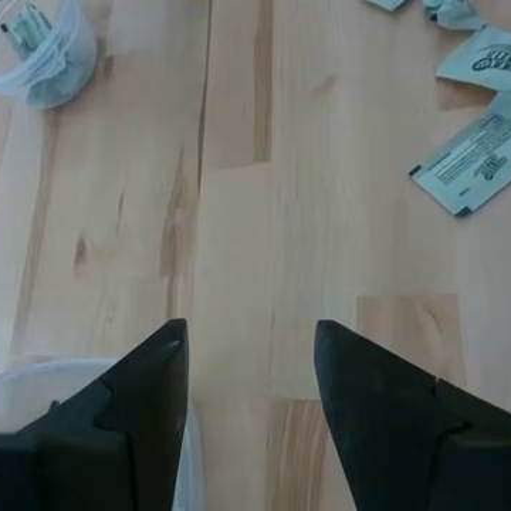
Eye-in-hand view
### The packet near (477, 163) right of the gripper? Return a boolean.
true

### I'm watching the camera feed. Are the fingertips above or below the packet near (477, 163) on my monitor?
below

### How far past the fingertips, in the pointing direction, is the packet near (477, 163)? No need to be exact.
12 cm

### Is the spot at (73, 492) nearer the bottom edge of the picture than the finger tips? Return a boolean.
true

